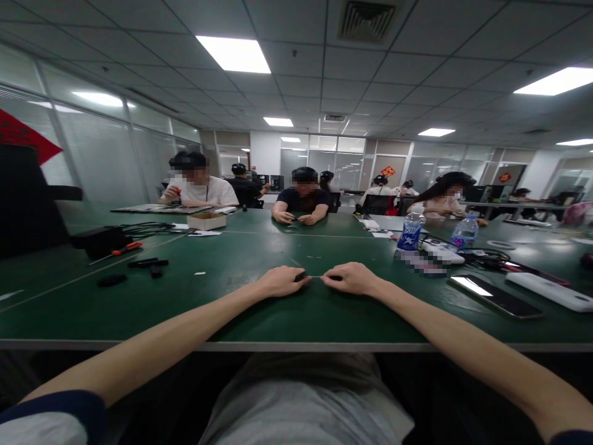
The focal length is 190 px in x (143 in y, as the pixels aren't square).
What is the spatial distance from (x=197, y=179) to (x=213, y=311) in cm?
158.9

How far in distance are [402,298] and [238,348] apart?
284mm

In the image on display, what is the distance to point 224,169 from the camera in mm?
7274

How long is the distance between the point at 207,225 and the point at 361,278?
74.2 centimetres

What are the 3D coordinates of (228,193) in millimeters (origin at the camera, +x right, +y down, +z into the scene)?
(-532, -314, 1636)

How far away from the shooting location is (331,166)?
17.608ft

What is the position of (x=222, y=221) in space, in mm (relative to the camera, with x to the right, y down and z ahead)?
(-338, -7, 946)

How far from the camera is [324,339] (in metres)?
0.290

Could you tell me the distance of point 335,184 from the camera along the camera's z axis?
560.4 centimetres

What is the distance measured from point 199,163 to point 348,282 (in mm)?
1674

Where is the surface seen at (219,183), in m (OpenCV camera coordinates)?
(-0.597, -0.415, 1.627)

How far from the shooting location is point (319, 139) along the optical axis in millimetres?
5516

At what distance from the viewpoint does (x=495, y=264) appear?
0.531 metres

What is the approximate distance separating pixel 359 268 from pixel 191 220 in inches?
30.99

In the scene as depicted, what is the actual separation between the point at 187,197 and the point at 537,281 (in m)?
1.896

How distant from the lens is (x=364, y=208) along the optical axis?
2812 mm

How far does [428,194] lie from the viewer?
152.2 centimetres

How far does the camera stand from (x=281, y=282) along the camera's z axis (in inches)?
15.41
